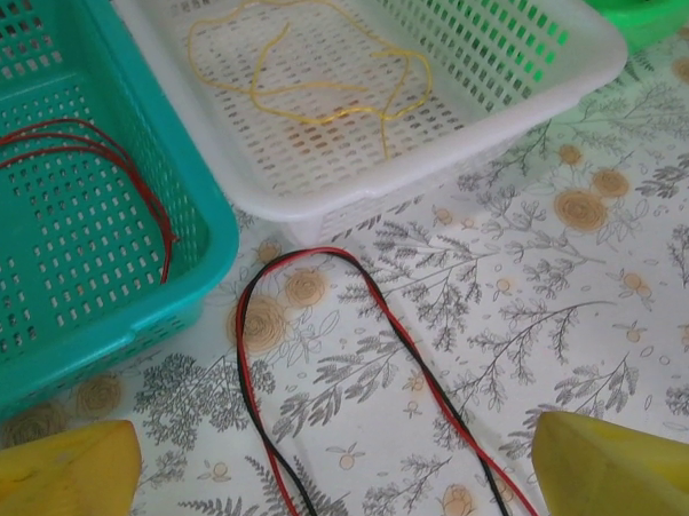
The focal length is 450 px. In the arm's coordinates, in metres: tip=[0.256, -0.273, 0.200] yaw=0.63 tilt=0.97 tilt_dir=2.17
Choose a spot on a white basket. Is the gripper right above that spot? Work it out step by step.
White basket: pixel (514, 62)
Spot straight below the gripper: (325, 495)
Error right in the picture ≈ 0.143 m
Error up in the picture ≈ 0.283 m
Picture right, in the arm's axes = (cos(yaw), sin(yaw)) = (cos(0.63), sin(0.63)) = (0.808, 0.589)
Picture up, in the arm's axes = (-sin(yaw), cos(yaw)) = (-0.589, 0.808)
Move = error right × picture right + error up × picture up = 0.143 × (0.808, 0.589) + 0.283 × (-0.589, 0.808) = (-0.051, 0.313) m
Goal = tip + move = (0.256, -0.273) + (-0.051, 0.313) = (0.205, 0.040) m
Distance to move = √((-0.051)² + 0.313²) = 0.317 m
Lined up (within 0.02 m)? 0.317 ≥ 0.02, so no
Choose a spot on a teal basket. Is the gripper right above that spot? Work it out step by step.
Teal basket: pixel (62, 296)
Spot straight below the gripper: (325, 495)
Error right in the picture ≈ -0.178 m
Error up in the picture ≈ 0.122 m
Picture right, in the arm's axes = (cos(yaw), sin(yaw)) = (cos(0.63), sin(0.63)) = (0.808, 0.589)
Picture up, in the arm's axes = (-sin(yaw), cos(yaw)) = (-0.589, 0.808)
Move = error right × picture right + error up × picture up = -0.178 × (0.808, 0.589) + 0.122 × (-0.589, 0.808) = (-0.216, -0.006) m
Goal = tip + move = (0.256, -0.273) + (-0.216, -0.006) = (0.040, -0.279) m
Distance to move = √((-0.216)² + (-0.006)²) = 0.216 m
Lined up (within 0.02 m)? 0.216 ≥ 0.02, so no
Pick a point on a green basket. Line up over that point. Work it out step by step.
Green basket: pixel (644, 22)
Spot straight below the gripper: (325, 495)
Error right in the picture ≈ 0.221 m
Error up in the picture ≈ 0.282 m
Picture right, in the arm's axes = (cos(yaw), sin(yaw)) = (cos(0.63), sin(0.63)) = (0.808, 0.589)
Picture up, in the arm's axes = (-sin(yaw), cos(yaw)) = (-0.589, 0.808)
Move = error right × picture right + error up × picture up = 0.221 × (0.808, 0.589) + 0.282 × (-0.589, 0.808) = (0.012, 0.358) m
Goal = tip + move = (0.256, -0.273) + (0.012, 0.358) = (0.268, 0.085) m
Distance to move = √(0.012² + 0.358²) = 0.358 m
Already lined up (within 0.02 m)? 0.358 ≥ 0.02, so no
